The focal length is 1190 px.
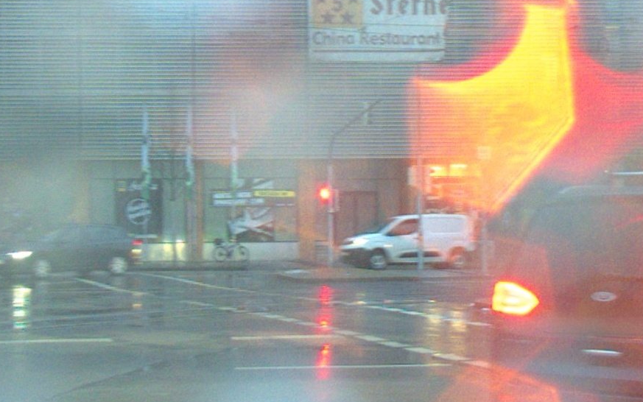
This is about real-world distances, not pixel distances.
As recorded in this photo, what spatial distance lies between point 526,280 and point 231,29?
166 ft

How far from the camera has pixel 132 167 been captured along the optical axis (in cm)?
5628

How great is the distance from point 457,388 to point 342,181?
173 feet

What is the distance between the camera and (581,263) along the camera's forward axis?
6805mm

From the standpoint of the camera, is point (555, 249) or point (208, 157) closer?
point (555, 249)

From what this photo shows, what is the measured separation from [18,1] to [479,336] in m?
51.6

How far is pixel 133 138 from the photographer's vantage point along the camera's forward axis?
55678mm

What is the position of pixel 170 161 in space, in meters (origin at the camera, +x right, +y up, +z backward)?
(-7.22, 1.80, -56.55)

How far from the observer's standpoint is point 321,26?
56807 millimetres

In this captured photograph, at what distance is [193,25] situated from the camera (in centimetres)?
5629

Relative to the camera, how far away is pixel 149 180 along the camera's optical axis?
5385 centimetres

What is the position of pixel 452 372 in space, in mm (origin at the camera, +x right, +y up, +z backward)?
(765, -963, -7055)

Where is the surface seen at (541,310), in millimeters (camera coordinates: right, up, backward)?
(1278, -609, -7038)

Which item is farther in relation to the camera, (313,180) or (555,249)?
(313,180)

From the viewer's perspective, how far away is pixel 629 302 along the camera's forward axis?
6749 millimetres

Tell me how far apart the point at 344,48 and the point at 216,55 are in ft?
19.8

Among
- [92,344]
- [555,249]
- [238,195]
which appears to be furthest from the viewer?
[238,195]

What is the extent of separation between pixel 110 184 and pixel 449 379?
5041 cm

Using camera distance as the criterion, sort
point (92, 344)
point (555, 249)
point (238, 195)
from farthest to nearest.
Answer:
point (238, 195) → point (92, 344) → point (555, 249)

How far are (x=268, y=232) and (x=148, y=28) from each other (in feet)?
35.6

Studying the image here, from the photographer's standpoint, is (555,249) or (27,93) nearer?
(555,249)

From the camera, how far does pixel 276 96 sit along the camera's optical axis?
186 ft

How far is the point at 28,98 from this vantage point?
2170 inches
